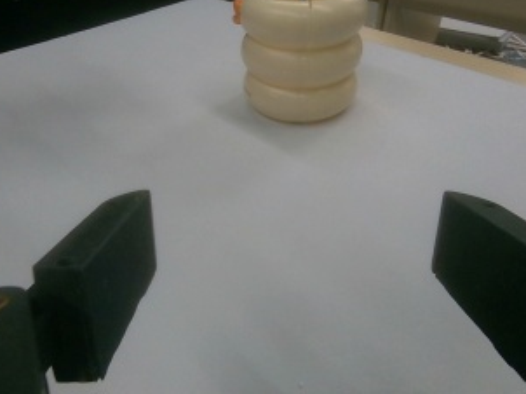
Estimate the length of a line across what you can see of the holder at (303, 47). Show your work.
Real span ≈ 9.8 cm
Opposite edges: (241, 49), (361, 49)
Span in the image = 361 − 241 = 120 px
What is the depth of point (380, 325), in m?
0.188
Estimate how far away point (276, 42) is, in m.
0.285
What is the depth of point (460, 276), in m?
0.090
